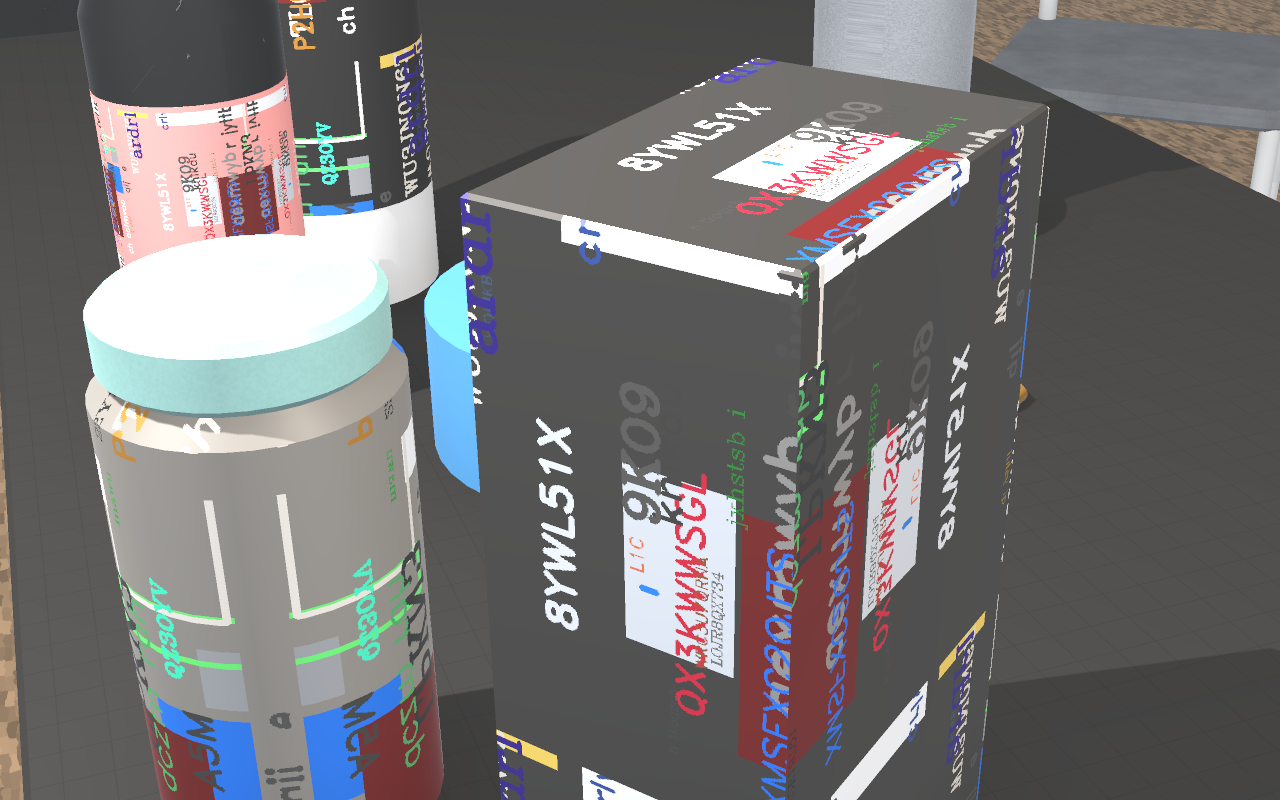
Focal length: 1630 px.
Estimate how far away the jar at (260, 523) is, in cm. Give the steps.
Actual size ≈ 6.2 cm
Opposite edges: (111, 537), (420, 510)
Size in pixels = √((420 - 111)² + (537 - 510)²) = 310 px
Depth = focal length · actual size / size in pixels = 1630 · 6.2 / 310 = 32.6 cm
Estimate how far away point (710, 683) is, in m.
0.28
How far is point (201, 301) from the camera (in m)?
0.32
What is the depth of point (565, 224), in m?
0.25
